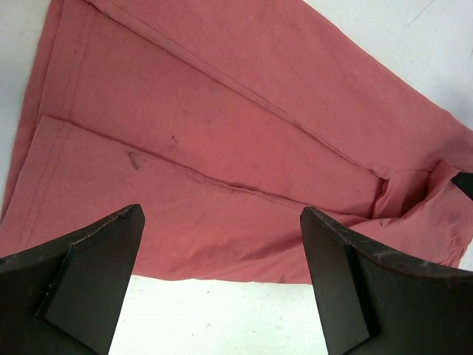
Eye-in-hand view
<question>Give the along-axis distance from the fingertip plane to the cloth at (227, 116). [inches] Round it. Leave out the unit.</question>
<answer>5</answer>
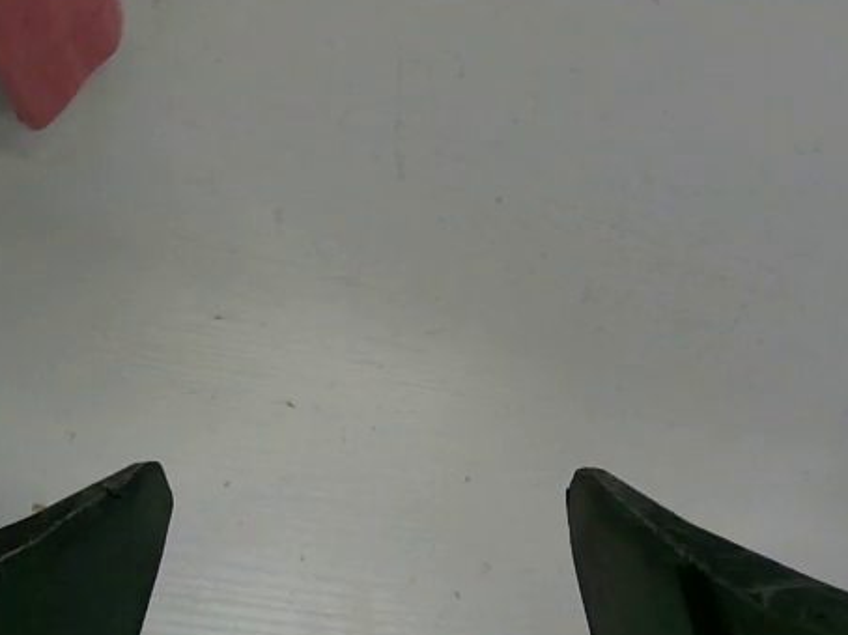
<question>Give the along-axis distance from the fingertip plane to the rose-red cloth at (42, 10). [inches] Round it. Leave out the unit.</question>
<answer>7</answer>
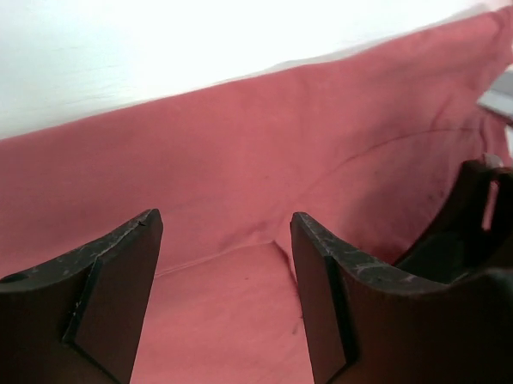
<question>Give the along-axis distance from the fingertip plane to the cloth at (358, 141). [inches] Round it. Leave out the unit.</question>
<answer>4</answer>
